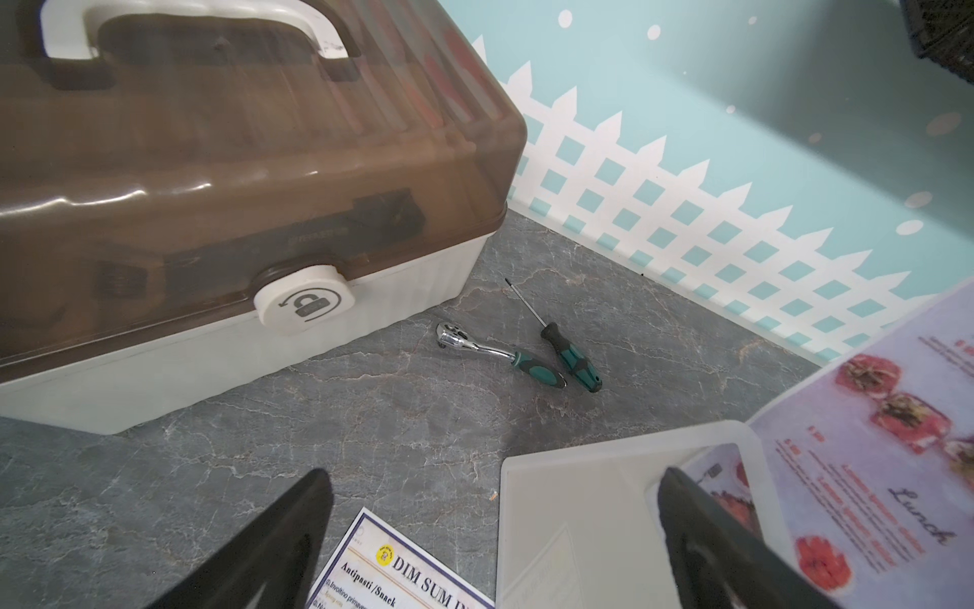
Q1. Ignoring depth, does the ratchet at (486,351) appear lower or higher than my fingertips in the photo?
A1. The ratchet at (486,351) is higher in the photo.

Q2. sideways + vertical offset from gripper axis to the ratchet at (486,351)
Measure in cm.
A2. The alignment correction needed for the ratchet at (486,351) in the end effector's frame is 0.5 centimetres left and 12.8 centimetres down.

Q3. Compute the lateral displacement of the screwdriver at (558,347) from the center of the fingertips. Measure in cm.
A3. Seen from the wrist camera, the screwdriver at (558,347) is offset from the fingertips by 7.8 centimetres right.

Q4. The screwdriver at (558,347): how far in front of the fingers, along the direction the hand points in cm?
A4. Along where the gripper points, the separation between its tips and the screwdriver at (558,347) is 26.1 centimetres.

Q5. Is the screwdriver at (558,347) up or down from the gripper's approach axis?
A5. In gripper coordinates, pointing straight at the screwdriver at (558,347) requires the gripper to move down.

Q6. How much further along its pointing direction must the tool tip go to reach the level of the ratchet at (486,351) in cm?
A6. The remaining forward travel before the fingers are even with the ratchet at (486,351) is 23.9 centimetres.

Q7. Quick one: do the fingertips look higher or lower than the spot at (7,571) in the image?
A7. The fingertips are higher in the image.

